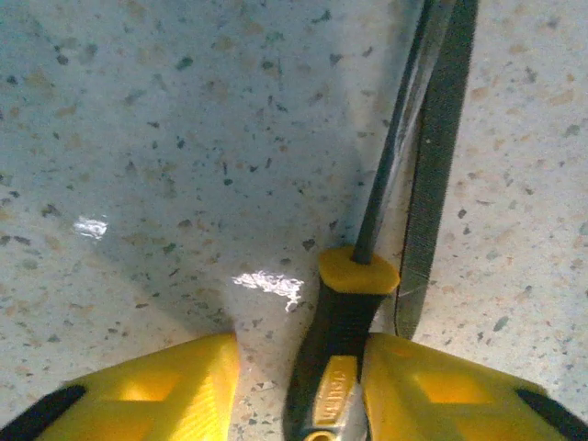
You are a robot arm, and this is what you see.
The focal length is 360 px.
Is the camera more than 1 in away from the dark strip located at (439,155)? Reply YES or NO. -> YES
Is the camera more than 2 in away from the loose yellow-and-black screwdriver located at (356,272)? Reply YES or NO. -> YES
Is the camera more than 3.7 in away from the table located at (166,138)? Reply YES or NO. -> NO
